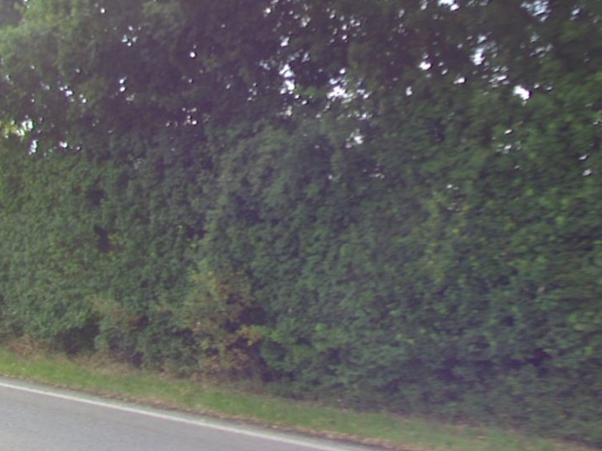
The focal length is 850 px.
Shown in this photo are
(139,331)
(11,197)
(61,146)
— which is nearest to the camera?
(139,331)

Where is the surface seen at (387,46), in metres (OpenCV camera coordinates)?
(0.86, -1.75, 8.61)

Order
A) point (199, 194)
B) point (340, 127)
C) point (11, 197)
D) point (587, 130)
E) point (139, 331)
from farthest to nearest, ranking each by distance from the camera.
point (11, 197), point (139, 331), point (199, 194), point (340, 127), point (587, 130)

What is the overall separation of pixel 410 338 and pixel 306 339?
1.39m

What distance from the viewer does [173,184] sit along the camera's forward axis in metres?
10.8

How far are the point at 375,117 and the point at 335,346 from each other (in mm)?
2737

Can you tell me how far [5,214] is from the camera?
42.8 ft

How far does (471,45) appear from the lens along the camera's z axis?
8201 mm

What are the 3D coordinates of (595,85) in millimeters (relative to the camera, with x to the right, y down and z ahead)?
(2419, -1120, 7103)

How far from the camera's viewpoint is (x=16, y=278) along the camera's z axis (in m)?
13.0

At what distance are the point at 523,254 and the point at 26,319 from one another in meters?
8.23

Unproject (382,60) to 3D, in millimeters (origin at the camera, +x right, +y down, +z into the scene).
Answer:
(798, -1572, 8386)

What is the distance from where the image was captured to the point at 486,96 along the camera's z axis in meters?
7.77

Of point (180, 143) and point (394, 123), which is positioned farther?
point (180, 143)

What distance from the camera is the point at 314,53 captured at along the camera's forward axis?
32.1ft

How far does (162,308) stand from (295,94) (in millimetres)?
3296

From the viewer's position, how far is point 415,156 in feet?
27.5

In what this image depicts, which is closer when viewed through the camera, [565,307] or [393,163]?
[565,307]

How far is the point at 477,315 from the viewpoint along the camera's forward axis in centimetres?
814

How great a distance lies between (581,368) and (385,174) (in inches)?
103

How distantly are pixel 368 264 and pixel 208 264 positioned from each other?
2.28 metres

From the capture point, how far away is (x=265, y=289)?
9.78 meters
